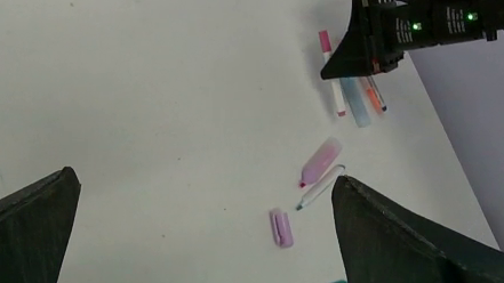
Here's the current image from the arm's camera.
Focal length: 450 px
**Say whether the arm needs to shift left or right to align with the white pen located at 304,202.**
right

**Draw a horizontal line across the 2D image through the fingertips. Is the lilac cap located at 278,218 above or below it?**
below

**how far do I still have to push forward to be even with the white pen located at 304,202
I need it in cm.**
21.7

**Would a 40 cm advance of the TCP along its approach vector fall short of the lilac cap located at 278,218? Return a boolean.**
false

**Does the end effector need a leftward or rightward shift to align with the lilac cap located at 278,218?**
right

